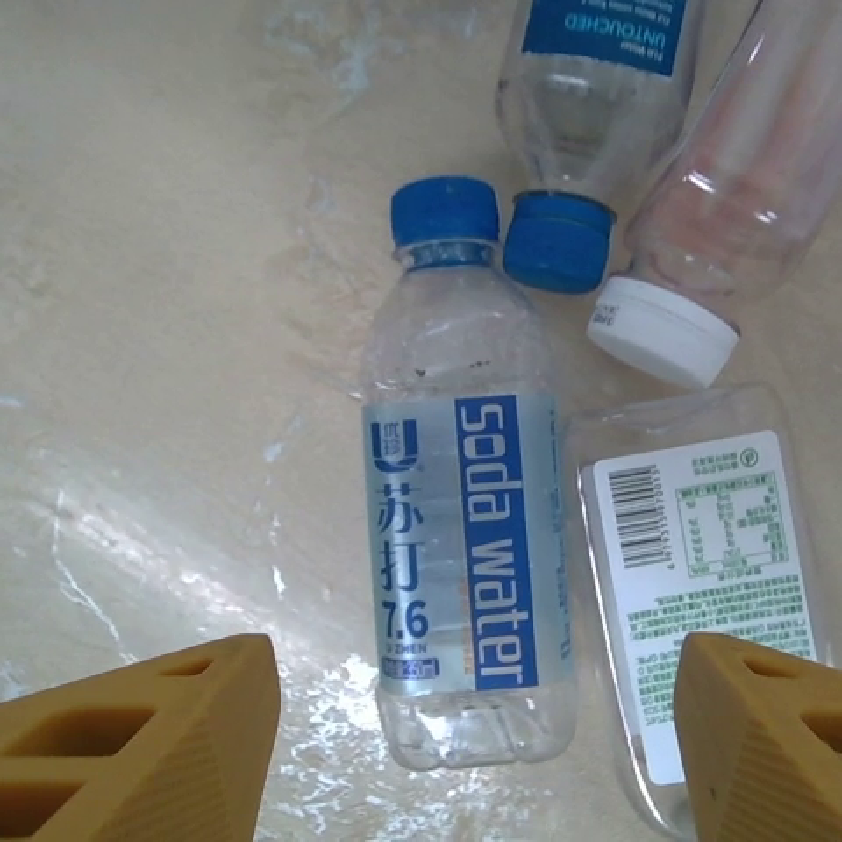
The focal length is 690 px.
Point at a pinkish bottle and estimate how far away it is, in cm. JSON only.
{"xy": [758, 158], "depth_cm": 17.2}
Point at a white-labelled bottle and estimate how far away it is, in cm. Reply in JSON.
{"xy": [706, 597], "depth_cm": 19.2}
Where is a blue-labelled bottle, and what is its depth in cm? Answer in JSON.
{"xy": [592, 88], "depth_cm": 18.1}
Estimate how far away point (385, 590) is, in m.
0.18
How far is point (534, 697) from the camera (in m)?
0.18
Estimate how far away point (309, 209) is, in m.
0.24
